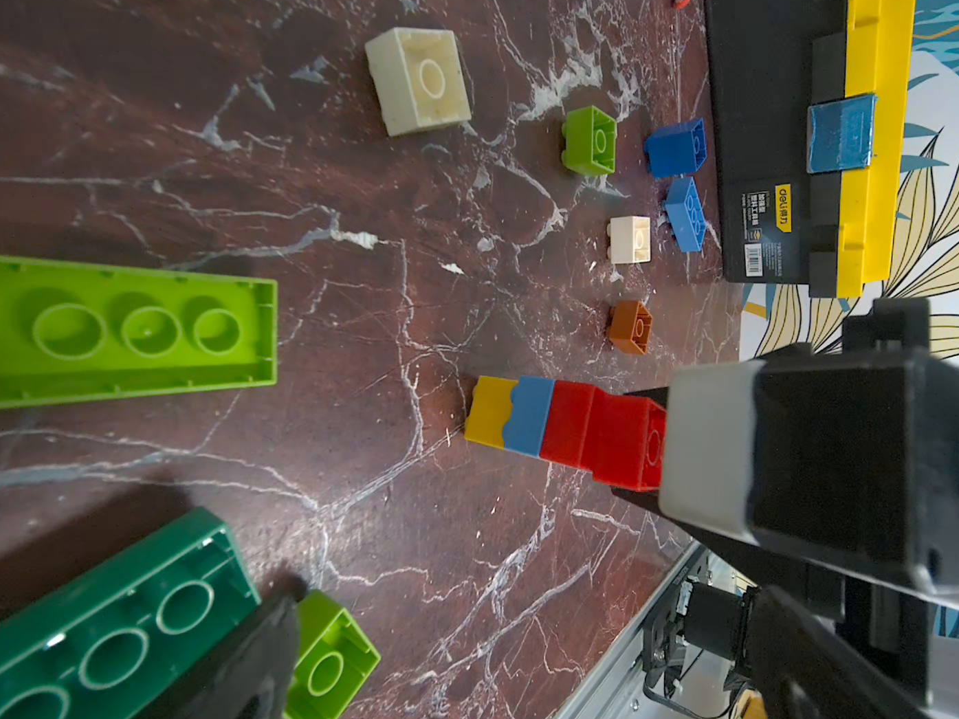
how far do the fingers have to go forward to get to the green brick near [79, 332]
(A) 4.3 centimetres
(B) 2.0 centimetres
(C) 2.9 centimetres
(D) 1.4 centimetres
A
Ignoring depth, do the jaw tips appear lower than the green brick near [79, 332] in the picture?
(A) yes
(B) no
A
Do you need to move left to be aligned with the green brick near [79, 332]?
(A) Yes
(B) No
A
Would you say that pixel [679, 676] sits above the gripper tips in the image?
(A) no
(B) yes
A
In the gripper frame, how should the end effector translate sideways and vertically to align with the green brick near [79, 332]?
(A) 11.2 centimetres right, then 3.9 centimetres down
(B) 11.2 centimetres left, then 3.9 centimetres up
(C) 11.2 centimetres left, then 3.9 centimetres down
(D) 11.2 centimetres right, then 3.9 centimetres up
B
